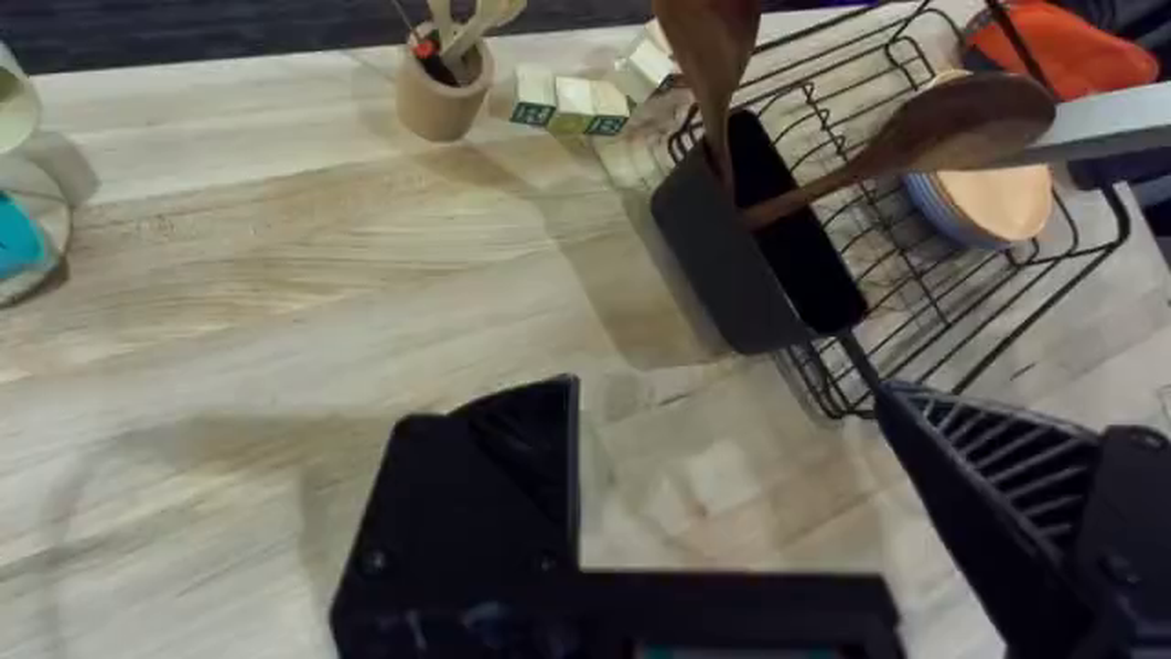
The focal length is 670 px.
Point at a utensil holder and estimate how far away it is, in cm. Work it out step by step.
Location: (441, 107)
Edges: (396, 89), (485, 92)
Size in the image = √((485 − 396)² + (92 − 89)²) = 89 px
True size ≈ 6.3 cm
Distance = focal length × true size ÷ size in the image = 670 × 6.3 ÷ 89 = 47.4 cm
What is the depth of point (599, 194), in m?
0.530
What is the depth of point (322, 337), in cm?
42.3
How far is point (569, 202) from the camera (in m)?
0.518
